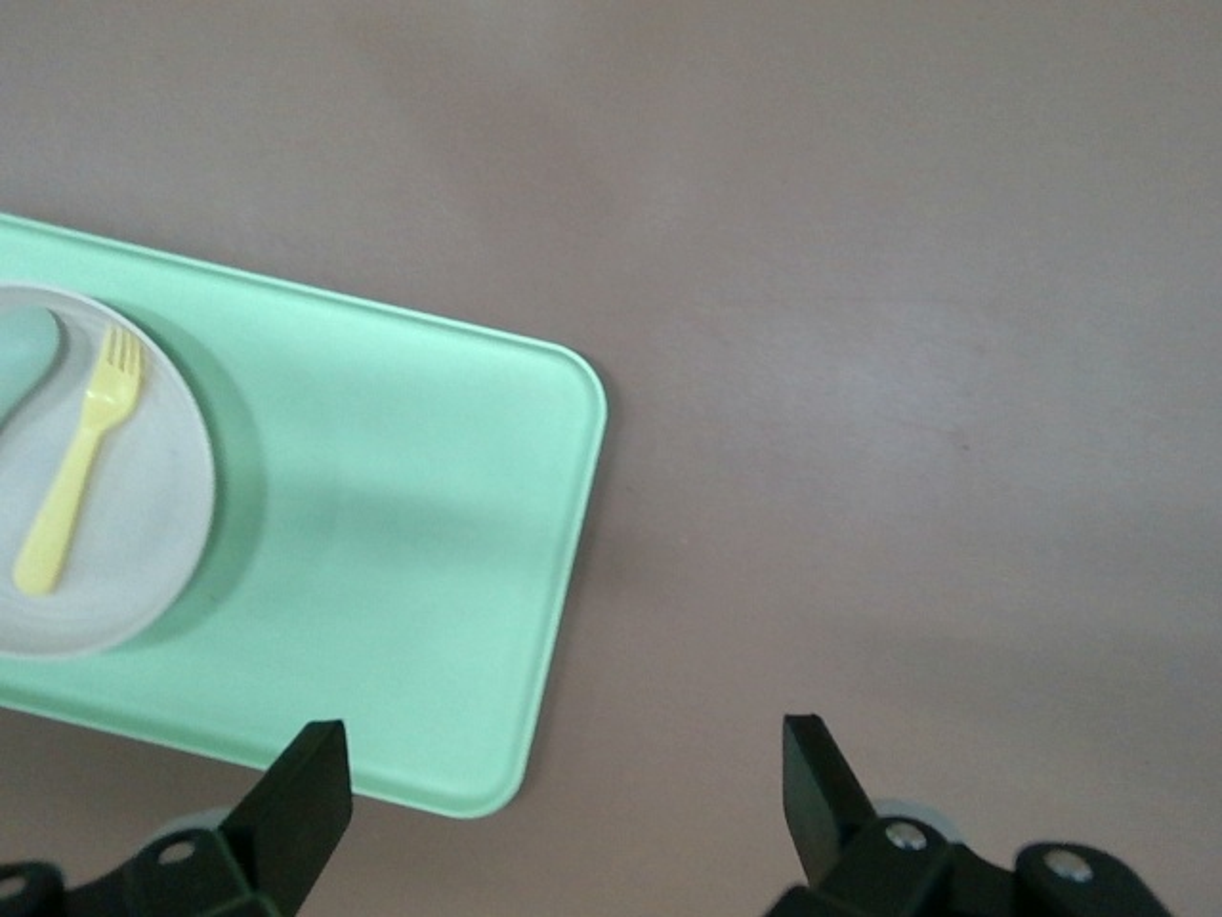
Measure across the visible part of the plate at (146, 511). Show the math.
True span ≈ 18.1 cm
Opposite edges: (106, 308), (106, 646)
Span in pixels = 646 - 308 = 338 px
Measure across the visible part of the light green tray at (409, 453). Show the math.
True span ≈ 26.6 cm
Opposite edges: (201, 752), (310, 289)
Span in pixels = √((310 - 201)² + (752 - 289)²) = 476 px
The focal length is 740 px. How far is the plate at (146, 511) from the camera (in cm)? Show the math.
Distance = focal length × true span / span in pixels = 740 × 18.1 / 338 = 39.6 cm
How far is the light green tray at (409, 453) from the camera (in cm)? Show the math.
Distance = focal length × true span / span in pixels = 740 × 26.6 / 476 = 41.4 cm
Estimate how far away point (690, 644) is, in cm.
40.4
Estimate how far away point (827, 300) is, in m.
0.384
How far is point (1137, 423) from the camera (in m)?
0.384
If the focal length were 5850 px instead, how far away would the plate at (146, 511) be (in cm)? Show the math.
Distance = focal length × true span / span in pixels = 5850 × 18.1 / 338 = 313.3 cm
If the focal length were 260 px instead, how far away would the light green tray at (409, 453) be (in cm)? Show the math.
Distance = focal length × true span / span in pixels = 260 × 26.6 / 476 = 14.5 cm
